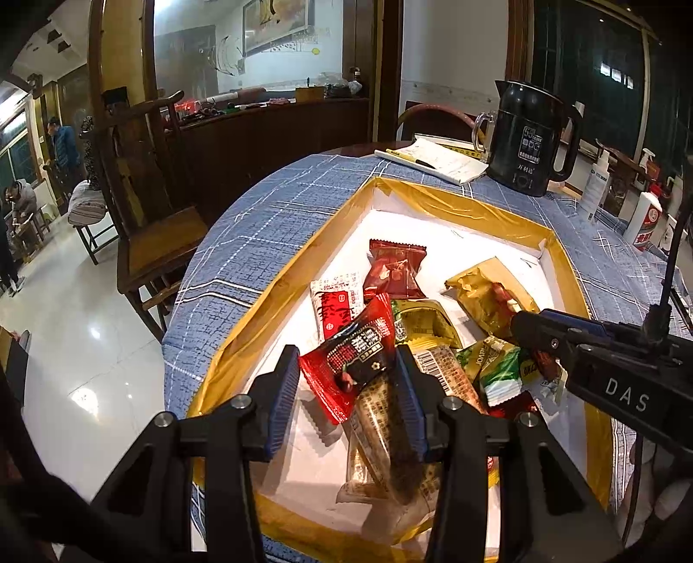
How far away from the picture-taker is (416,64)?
4.424 ft

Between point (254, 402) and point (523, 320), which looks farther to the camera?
point (523, 320)

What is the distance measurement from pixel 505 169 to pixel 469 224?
0.288 metres

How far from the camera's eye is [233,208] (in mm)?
385

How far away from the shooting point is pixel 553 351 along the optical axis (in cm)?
9.7

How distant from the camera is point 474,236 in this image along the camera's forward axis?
27.7 cm

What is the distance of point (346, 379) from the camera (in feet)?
0.347

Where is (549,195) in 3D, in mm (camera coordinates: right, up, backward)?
(466, 204, -444)

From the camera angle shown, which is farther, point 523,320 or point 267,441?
point 523,320

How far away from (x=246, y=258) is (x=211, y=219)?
831mm

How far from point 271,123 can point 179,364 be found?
122.3 centimetres

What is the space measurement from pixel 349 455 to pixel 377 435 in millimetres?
29

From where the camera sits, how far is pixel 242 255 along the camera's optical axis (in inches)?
9.56

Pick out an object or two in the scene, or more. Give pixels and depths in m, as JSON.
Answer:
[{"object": "red-and-black packet", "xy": [353, 357], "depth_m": 0.108}, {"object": "brown bar", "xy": [390, 433], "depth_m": 0.099}, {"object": "wooden chair", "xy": [152, 234], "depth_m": 0.812}, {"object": "shallow gold-rimmed tray", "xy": [299, 264], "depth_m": 0.178}]

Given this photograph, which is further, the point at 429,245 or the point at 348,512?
the point at 429,245

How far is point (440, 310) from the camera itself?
0.166m

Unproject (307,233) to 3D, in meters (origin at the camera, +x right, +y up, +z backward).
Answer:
(-0.037, 0.054, -0.272)

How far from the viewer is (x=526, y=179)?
0.409 meters
